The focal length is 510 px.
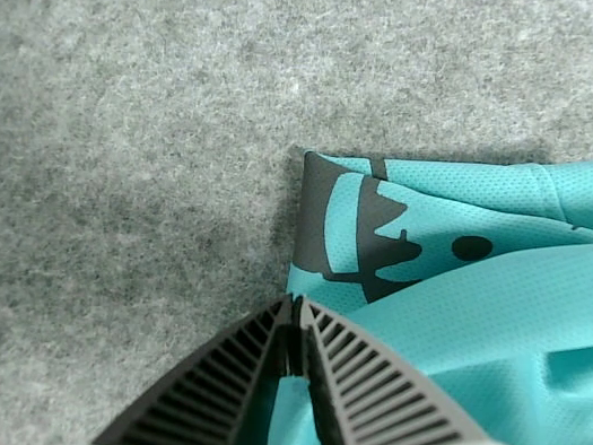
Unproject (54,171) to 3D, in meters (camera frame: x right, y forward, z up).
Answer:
(-0.074, 0.160, 0.016)

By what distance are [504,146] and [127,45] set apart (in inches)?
4.84

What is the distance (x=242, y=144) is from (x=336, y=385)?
0.297ft

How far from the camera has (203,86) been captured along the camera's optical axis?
0.163 meters

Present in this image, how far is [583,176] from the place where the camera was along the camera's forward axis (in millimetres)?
142

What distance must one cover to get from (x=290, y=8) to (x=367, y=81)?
34 mm

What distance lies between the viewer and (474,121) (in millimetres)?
162

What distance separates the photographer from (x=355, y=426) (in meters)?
0.083

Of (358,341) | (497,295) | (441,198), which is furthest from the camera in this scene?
(441,198)

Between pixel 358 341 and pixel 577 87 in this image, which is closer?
pixel 358 341

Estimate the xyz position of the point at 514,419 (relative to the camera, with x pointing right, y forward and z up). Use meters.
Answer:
(0.059, 0.135, -0.053)

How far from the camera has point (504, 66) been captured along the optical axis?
0.536 feet

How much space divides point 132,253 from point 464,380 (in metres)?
0.103

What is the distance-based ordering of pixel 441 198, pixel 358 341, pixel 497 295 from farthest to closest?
pixel 441 198
pixel 497 295
pixel 358 341

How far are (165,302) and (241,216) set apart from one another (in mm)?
35

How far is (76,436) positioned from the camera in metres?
0.153

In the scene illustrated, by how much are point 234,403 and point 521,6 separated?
152 mm

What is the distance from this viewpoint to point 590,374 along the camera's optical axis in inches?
5.27

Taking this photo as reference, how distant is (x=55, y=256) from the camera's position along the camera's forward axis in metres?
0.158

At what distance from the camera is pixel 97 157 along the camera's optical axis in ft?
0.527

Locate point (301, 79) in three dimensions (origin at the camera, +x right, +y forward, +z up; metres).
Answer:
(0.001, 0.163, 0.045)

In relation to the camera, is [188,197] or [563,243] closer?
[563,243]
